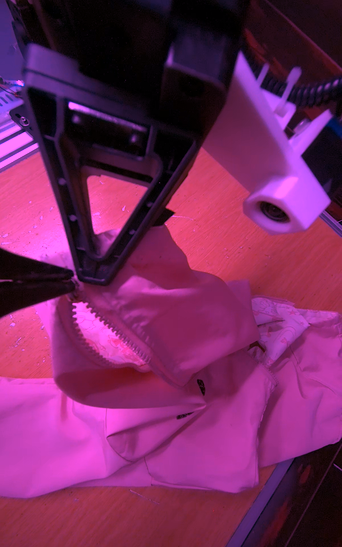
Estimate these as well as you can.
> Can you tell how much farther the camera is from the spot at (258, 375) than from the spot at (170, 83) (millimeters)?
Roughly 214 mm.
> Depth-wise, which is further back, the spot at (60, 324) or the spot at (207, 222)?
The spot at (207, 222) is more distant.
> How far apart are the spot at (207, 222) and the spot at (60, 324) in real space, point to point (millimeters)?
About 354 mm.
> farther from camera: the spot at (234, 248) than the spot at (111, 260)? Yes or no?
yes
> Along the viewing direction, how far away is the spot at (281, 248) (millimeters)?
The camera is 421 mm from the spot at (281, 248).
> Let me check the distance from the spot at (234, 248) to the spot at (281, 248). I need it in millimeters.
Looks like 104 mm.
